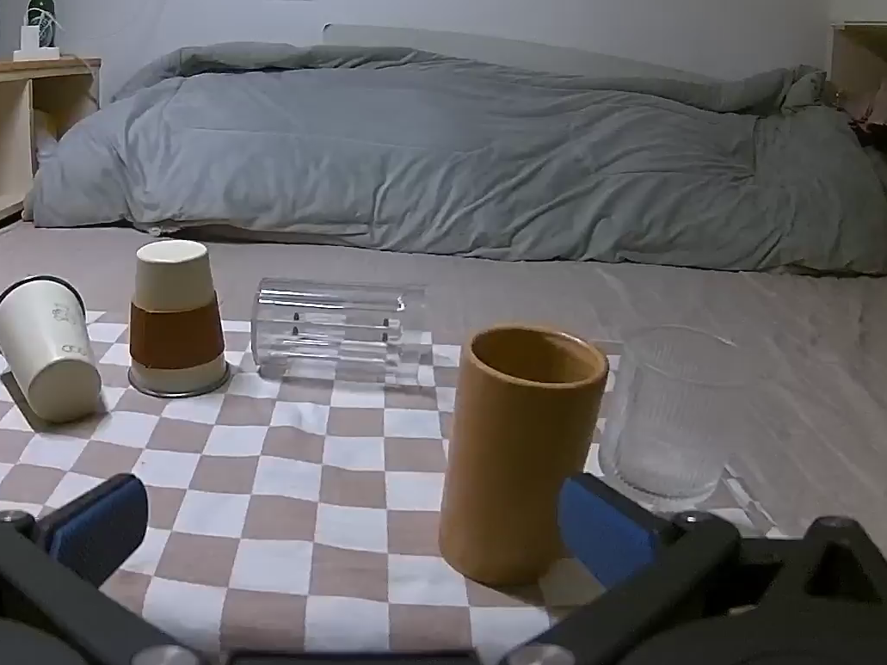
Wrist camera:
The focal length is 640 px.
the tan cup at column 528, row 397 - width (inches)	2.5
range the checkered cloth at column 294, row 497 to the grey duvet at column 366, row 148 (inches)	34.9
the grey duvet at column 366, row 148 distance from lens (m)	1.146
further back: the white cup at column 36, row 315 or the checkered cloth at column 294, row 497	white cup
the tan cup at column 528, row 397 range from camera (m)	0.264
